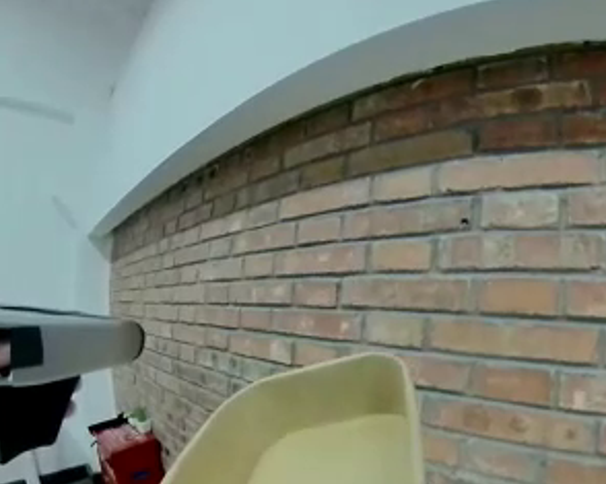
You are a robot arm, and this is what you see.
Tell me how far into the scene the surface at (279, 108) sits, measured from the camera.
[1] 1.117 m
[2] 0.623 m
2
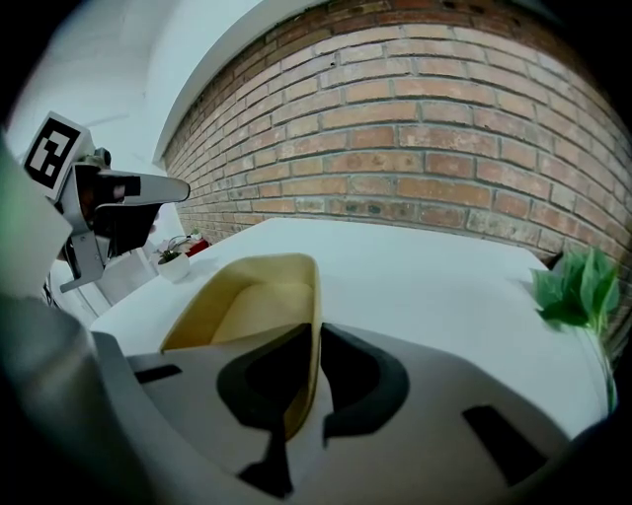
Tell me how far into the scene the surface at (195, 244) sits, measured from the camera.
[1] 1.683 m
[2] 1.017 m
2
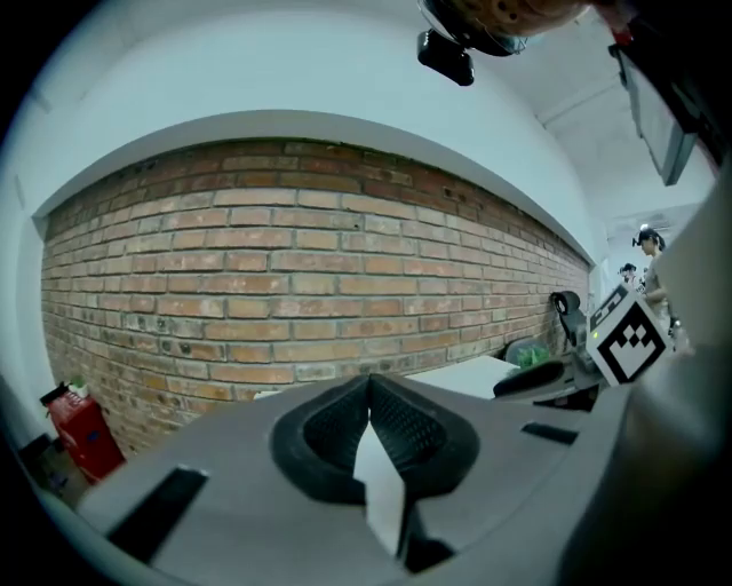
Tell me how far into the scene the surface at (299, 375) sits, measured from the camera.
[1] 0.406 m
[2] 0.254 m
1
